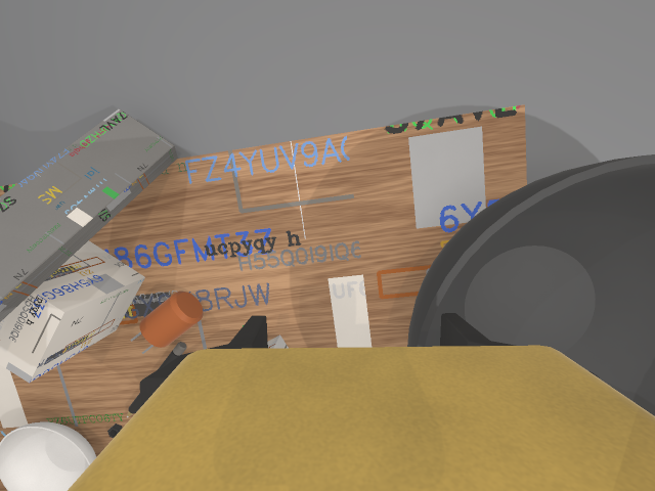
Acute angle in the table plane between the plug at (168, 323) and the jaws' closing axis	37 deg
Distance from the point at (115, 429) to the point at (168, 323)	0.132 m
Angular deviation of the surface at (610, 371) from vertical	45 deg
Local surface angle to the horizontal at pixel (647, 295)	45 deg
